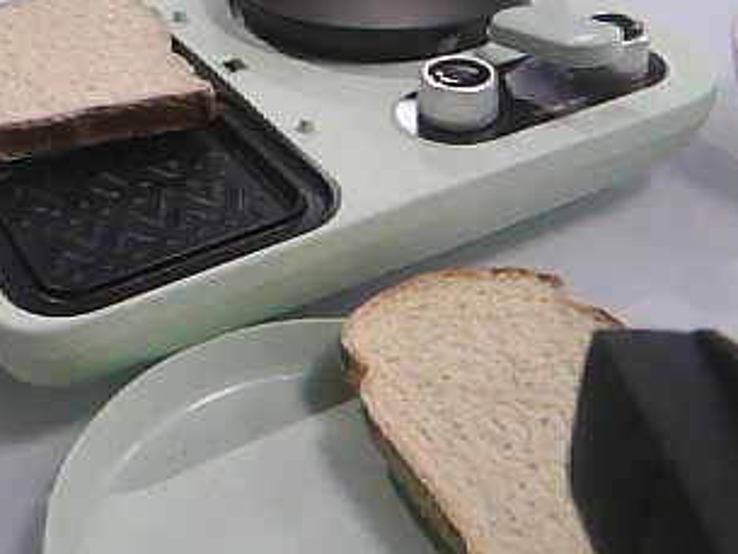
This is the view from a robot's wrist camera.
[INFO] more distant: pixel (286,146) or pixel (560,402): pixel (286,146)
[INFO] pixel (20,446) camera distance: 0.44 m
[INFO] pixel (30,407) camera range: 0.45 m
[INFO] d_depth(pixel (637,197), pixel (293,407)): 0.12 m
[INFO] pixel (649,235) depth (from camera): 0.55 m
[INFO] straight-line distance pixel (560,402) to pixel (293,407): 0.10 m
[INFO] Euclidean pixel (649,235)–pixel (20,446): 0.29 m
